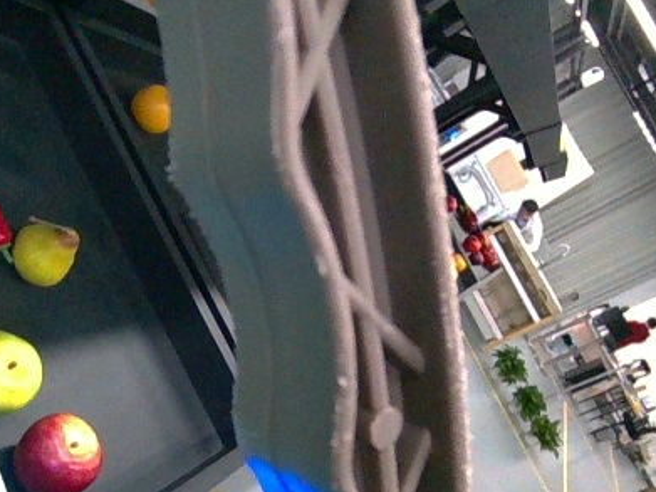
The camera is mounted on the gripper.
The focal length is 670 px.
> Looking at the picture, what's the actual width of the red fruit at (57, 450)?
In reality, the red fruit at (57, 450) is 8.3 cm wide.
> From this vantage point, how far off is the red fruit at (57, 450)?
The estimated depth of the red fruit at (57, 450) from the camera is 62.7 cm.
